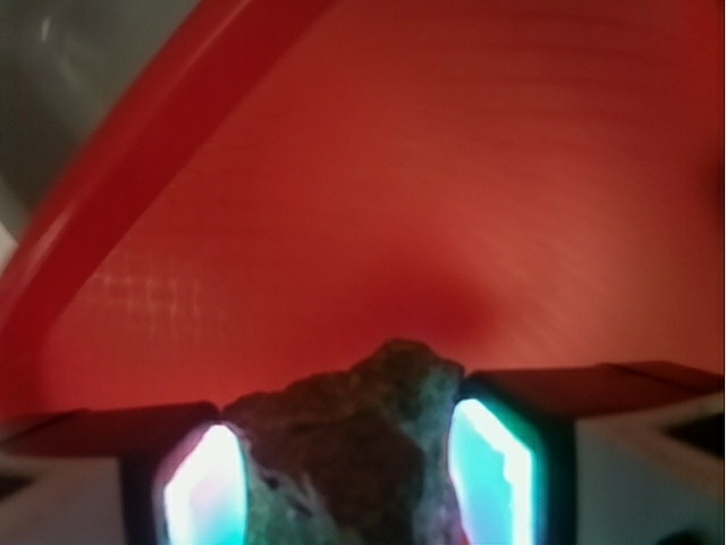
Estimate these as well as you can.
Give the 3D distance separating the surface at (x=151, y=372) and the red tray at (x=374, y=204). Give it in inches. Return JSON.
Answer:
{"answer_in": 3.5}
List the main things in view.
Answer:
Red container, dark lumpy object, two gripper fingers
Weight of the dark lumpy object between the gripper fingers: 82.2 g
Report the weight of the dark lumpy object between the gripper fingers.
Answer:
The dark lumpy object weighs 82.2 g.
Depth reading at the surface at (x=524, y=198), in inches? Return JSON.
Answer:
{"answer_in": 3.6}
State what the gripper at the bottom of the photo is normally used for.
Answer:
It is normally used for grasping and holding objects.
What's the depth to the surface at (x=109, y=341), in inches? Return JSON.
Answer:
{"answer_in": 4.7}
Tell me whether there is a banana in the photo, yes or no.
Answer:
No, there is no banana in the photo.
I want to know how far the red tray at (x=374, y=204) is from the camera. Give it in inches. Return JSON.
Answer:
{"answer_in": 3.9}
